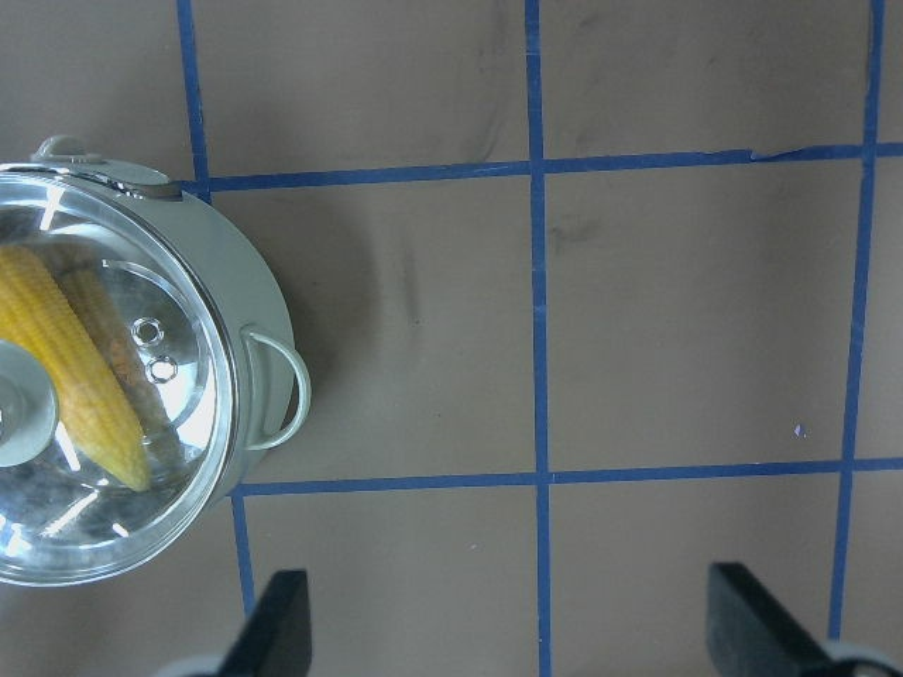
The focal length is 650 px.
(1) For alignment with the corn at (38,320), how should the TCP move across and up or down in its own frame? Report lengths in millimetres. Number only. Count right and down as positive.
Solution: [-271, -47]
(2) from the fingertips, is the lid at (117,398) under 720 mm away
(Y/N)
Solution: Y
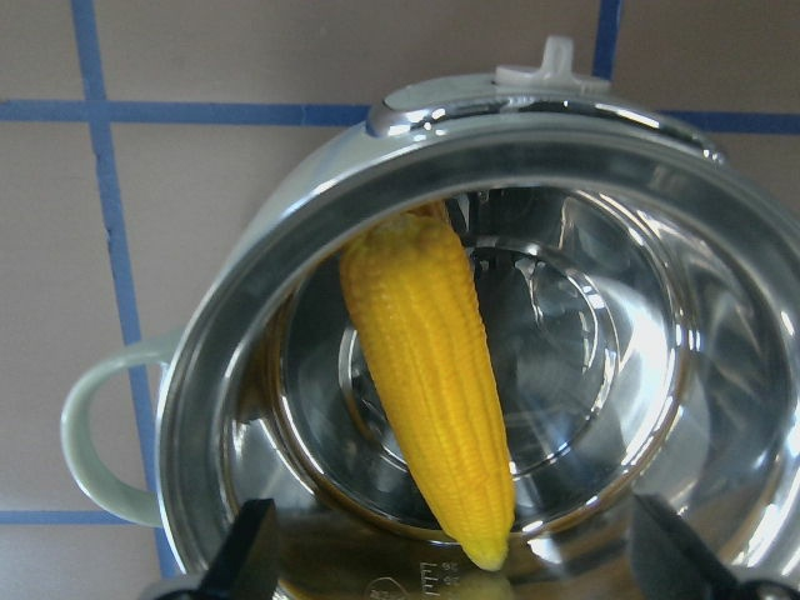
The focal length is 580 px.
(3) For alignment with the corn at (406,274), how should the TCP move across and up or down in its own frame? Report lengths in millimetres. Number only. Count right and down as positive.
Solution: [-11, -62]
(4) from the fingertips, is the pot at (659,343) under 80 mm away
(Y/N)
Solution: N
